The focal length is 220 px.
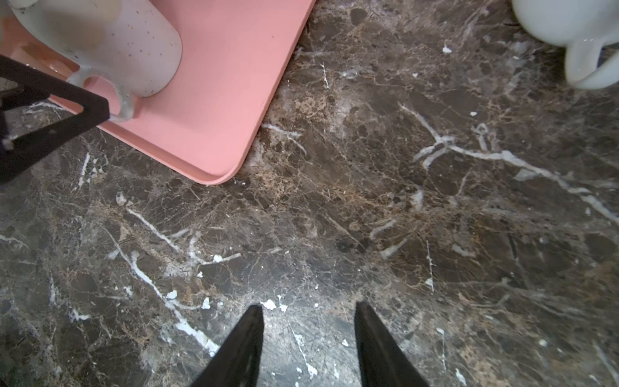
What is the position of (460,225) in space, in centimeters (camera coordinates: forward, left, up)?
(16.3, -11.4, -2.4)

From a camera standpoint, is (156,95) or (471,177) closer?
(471,177)

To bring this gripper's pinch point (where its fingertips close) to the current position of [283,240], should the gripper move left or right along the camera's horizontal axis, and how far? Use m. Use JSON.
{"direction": "left", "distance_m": 0.021}

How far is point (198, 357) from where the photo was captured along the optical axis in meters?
0.195

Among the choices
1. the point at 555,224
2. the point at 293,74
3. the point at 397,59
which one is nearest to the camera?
the point at 555,224

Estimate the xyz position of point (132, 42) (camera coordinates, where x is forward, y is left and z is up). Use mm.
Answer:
(201, 164, 130)

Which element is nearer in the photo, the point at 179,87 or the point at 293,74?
the point at 293,74

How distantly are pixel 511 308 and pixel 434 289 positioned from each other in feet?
0.158

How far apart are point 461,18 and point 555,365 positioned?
9.79 inches

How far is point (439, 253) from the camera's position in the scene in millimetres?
163

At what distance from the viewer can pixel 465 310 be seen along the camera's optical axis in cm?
15.5

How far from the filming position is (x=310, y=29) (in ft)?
0.705

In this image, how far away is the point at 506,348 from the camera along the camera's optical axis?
147 millimetres

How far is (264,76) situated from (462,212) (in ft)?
0.683

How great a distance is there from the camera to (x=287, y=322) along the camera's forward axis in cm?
18.2

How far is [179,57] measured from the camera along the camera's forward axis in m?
0.243

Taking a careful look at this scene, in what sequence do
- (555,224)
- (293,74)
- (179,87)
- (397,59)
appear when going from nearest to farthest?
(555,224), (397,59), (293,74), (179,87)

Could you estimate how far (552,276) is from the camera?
5.76 inches

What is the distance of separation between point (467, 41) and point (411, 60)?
4.5 centimetres

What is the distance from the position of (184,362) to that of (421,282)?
218 mm

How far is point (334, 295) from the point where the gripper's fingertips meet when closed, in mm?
89

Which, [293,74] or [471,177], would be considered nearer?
[471,177]

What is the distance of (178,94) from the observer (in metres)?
0.239

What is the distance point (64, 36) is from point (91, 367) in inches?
11.37

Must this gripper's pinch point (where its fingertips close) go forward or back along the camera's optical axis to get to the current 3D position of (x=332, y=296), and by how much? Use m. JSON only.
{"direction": "forward", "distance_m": 0.082}

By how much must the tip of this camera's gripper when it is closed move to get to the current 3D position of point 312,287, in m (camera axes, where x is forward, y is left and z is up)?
(0.087, -0.004, -0.025)

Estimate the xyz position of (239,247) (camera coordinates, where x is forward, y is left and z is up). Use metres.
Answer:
(0.201, 0.065, -0.049)
